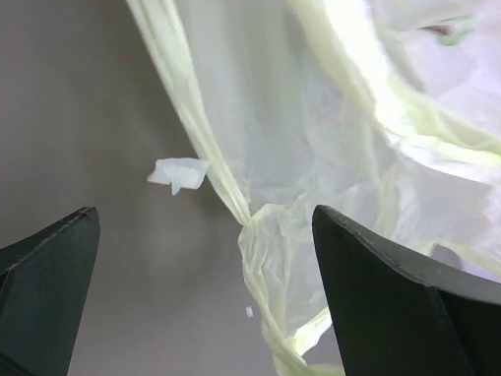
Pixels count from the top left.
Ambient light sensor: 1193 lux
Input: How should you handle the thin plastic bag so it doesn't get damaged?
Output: Pinch its rim gently and lift slowly, since the thin plastic could tear.
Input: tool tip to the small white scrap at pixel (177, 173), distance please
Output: 11.4 cm
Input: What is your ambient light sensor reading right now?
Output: My ambient light sensor reads 1193 lux.
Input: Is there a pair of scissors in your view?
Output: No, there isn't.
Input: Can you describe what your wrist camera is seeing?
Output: A thin, translucent whitish plastic bag lies open on a plain grey surface near a small white scrap, with dark gripper fingers at the lower edges.
